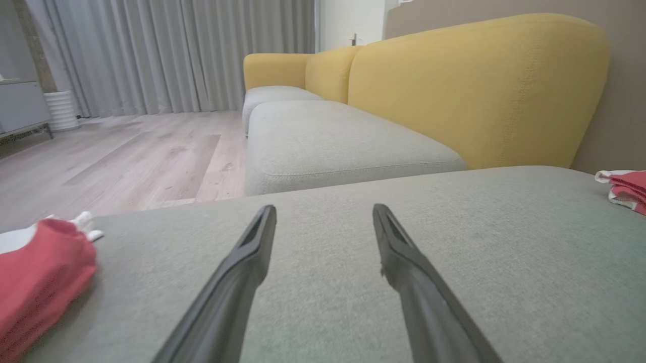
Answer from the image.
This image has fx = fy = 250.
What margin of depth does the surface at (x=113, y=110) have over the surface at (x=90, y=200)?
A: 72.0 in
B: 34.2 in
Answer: A
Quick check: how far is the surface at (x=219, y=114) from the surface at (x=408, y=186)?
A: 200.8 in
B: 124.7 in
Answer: B
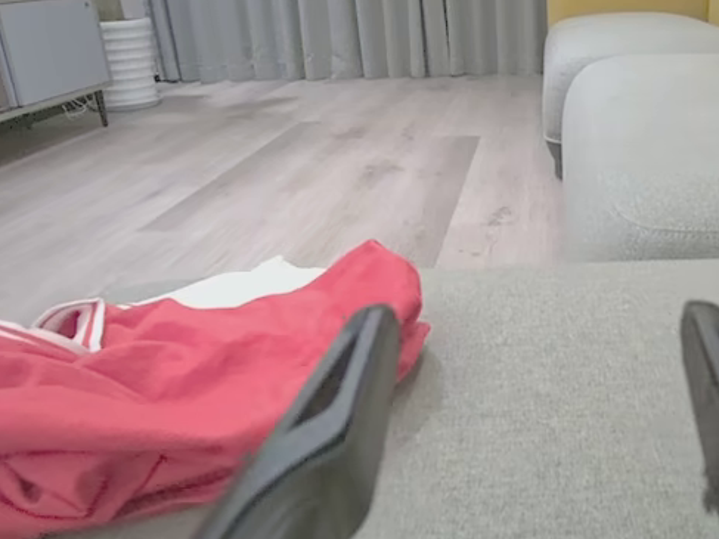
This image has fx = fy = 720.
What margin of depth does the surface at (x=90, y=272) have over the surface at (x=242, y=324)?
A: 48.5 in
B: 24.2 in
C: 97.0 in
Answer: A
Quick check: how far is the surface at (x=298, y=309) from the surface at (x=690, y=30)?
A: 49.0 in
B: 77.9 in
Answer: B
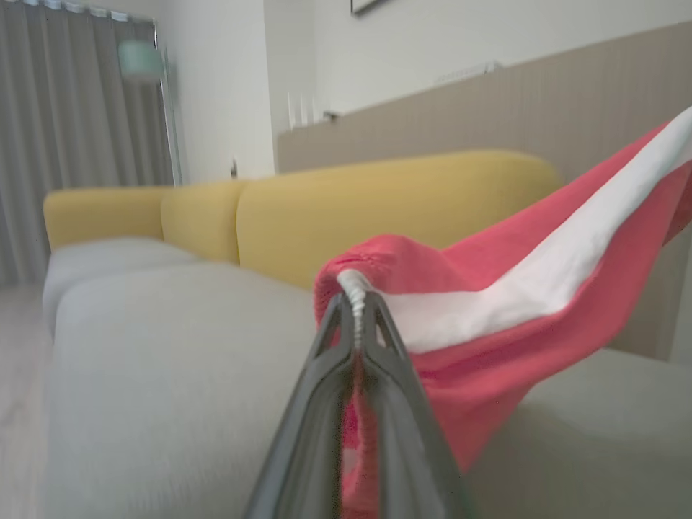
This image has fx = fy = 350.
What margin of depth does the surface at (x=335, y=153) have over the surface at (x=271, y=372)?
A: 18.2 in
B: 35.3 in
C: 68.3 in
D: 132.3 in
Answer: B
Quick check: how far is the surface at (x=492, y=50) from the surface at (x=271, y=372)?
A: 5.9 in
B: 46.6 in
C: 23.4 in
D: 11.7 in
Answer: B
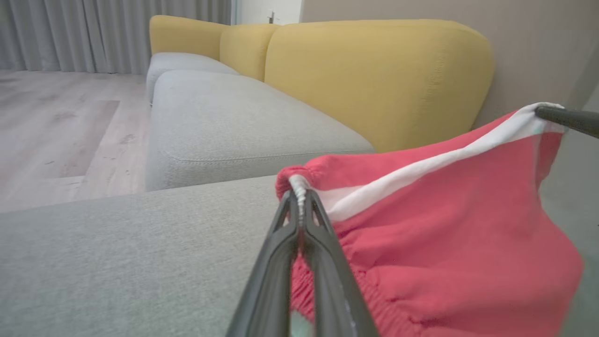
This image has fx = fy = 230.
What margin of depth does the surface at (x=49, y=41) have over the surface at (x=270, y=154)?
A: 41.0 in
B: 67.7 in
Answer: B
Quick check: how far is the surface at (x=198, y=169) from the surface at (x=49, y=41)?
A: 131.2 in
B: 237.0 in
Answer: A
